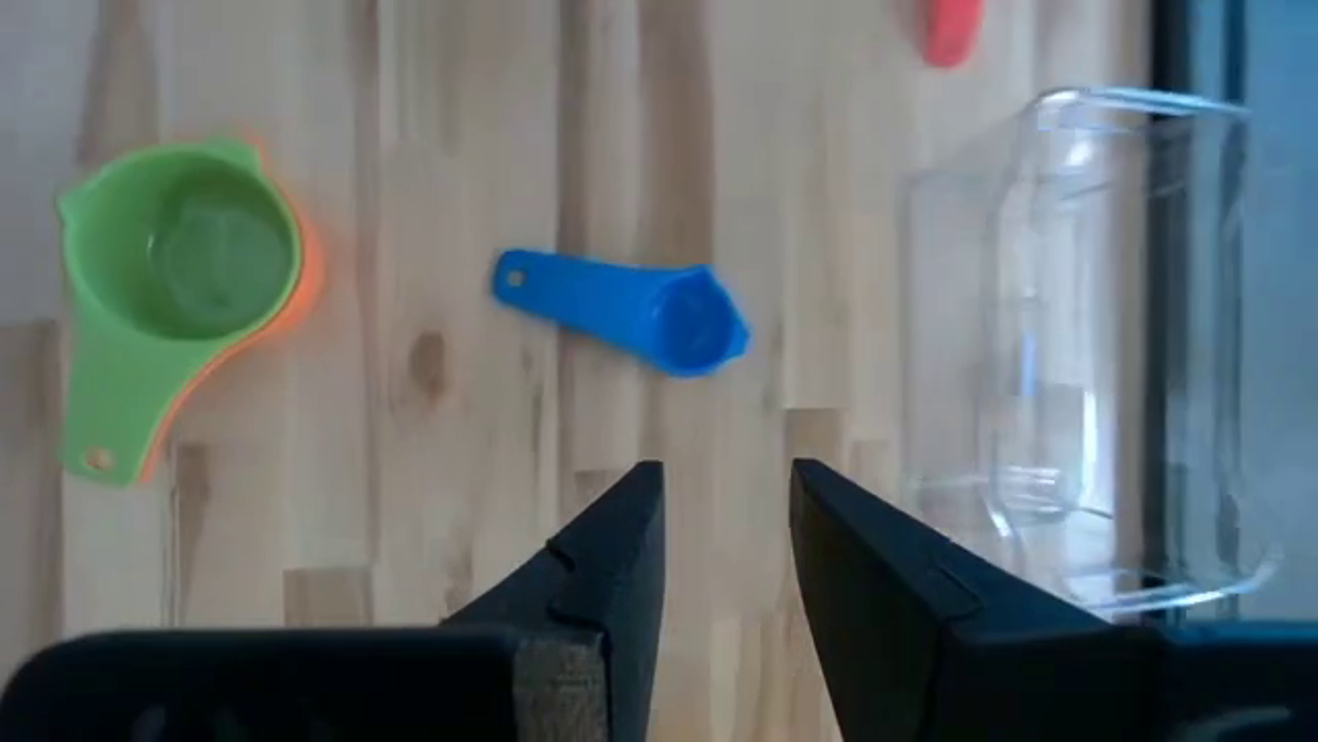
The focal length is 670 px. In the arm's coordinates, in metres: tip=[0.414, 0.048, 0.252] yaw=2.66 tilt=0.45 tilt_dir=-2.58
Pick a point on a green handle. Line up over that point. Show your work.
Green handle: at (134, 367)
Going straight down, the gripper lands at: (576, 419)
Error right in the picture ≈ -0.178 m
Error up in the picture ≈ 0.023 m
Picture right, in the arm's axes = (cos(yaw), sin(yaw)) = (cos(2.66), sin(2.66)) = (-0.886, 0.463)
Picture up, in the arm's axes = (-sin(yaw), cos(yaw)) = (-0.463, -0.886)
Move = error right · picture right + error up · picture up = -0.178 · (-0.886, 0.463) + 0.023 · (-0.463, -0.886) = (0.147, -0.103) m
New position = tip + move = (0.414, 0.048) + (0.147, -0.103) = (0.561, -0.055) m
Distance to move = √(0.147² + (-0.103)²) = 0.179 m
Already lined up (within 0.02 m)? 0.179 ≥ 0.02, so no
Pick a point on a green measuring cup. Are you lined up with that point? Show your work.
Green measuring cup: at (186, 240)
Going straight down, the gripper lands at: (576, 419)
Error right in the picture ≈ -0.179 m
Error up in the picture ≈ 0.082 m
Picture right, in the arm's axes = (cos(yaw), sin(yaw)) = (cos(2.66), sin(2.66)) = (-0.886, 0.463)
Picture up, in the arm's axes = (-sin(yaw), cos(yaw)) = (-0.463, -0.886)
Move = error right · picture right + error up · picture up = -0.179 · (-0.886, 0.463) + 0.082 · (-0.463, -0.886) = (0.121, -0.156) m
New position = tip + move = (0.414, 0.048) + (0.121, -0.156) = (0.535, -0.108) m
Distance to move = √(0.121² + (-0.156)²) = 0.197 m
Lined up (within 0.02 m)? 0.197 ≥ 0.02, so no
